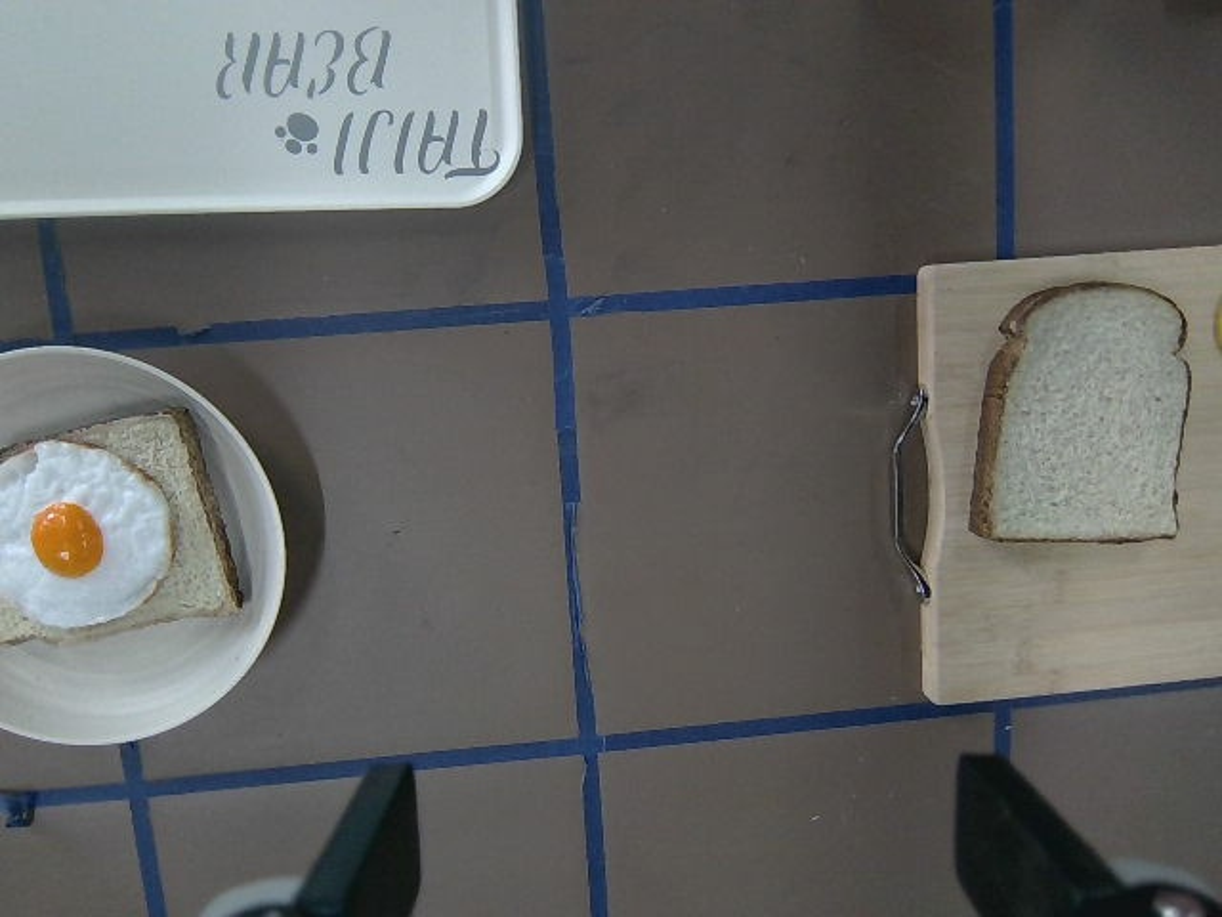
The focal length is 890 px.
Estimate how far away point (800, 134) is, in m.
0.448
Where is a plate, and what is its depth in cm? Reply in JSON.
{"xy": [128, 686], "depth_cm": 45.8}
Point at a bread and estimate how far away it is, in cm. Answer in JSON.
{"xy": [1083, 409], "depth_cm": 45.5}
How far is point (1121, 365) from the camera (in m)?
0.452
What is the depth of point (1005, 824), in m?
0.127
